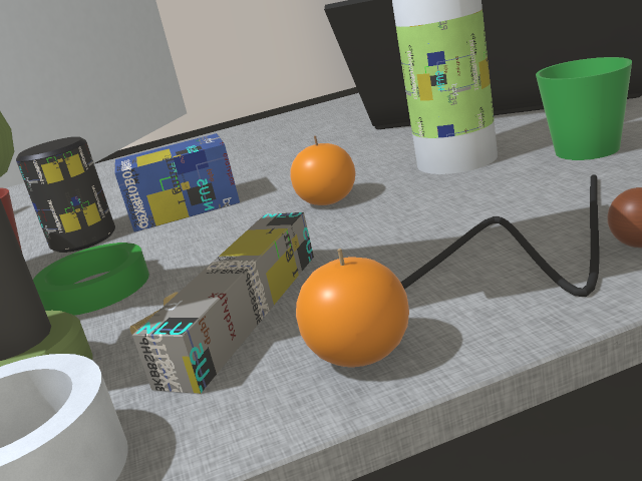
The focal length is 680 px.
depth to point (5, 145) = 444 mm
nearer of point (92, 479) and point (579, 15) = point (92, 479)
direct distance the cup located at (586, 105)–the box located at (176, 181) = 427 mm
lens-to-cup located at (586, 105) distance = 647 mm
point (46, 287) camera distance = 583 mm
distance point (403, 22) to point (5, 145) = 405 mm
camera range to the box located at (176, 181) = 745 mm
